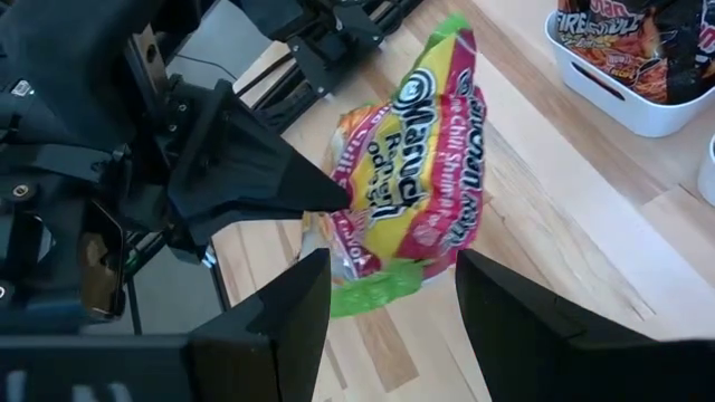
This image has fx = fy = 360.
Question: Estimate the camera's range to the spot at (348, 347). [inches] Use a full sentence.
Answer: In this image, the depth of the spot at (348, 347) is roughly 17 in.

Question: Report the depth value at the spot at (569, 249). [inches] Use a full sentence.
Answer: Along the camera's viewing axis, the spot at (569, 249) is 13 in out.

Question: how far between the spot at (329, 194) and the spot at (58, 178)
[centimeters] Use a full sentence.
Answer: The vector from the spot at (329, 194) to the spot at (58, 178) has a length of 11 cm.

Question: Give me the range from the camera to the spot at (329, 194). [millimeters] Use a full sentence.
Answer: The z-distance from the camera to the spot at (329, 194) is 176 mm.

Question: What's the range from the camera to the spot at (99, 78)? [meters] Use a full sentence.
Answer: The camera is separated from the spot at (99, 78) by 0.09 m.

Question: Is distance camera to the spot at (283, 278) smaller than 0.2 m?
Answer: Yes.

